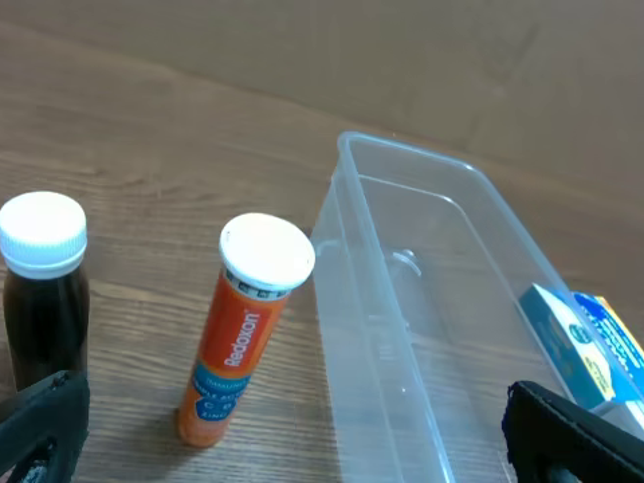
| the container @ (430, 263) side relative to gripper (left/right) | right |
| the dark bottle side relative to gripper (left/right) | left |
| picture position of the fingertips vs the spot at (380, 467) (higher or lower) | higher |
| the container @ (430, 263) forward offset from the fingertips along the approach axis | 28.5 cm |
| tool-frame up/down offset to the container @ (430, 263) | 12.3 cm down |
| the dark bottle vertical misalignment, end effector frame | 1.1 cm up |
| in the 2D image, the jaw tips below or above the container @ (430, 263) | below |
